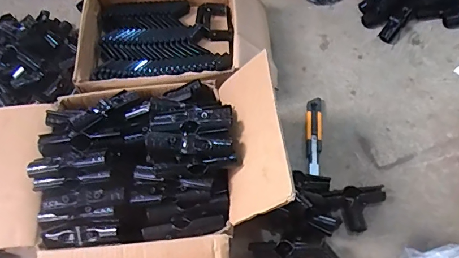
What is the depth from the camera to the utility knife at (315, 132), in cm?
85.1
